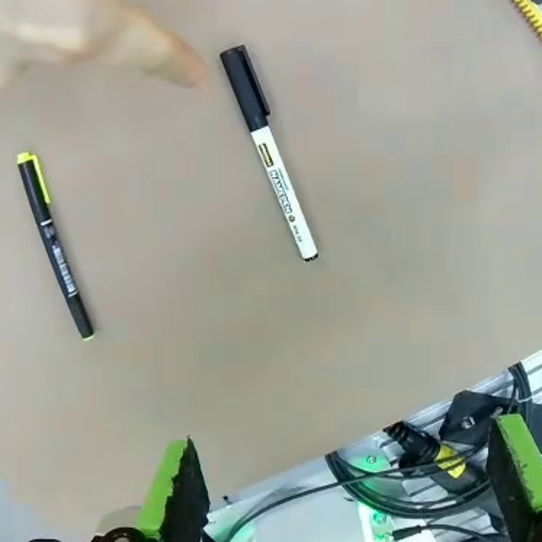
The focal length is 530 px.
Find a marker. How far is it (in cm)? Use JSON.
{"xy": [237, 64], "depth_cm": 28.5}
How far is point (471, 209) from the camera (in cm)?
33.0
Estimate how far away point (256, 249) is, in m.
0.333
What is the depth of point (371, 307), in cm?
35.0
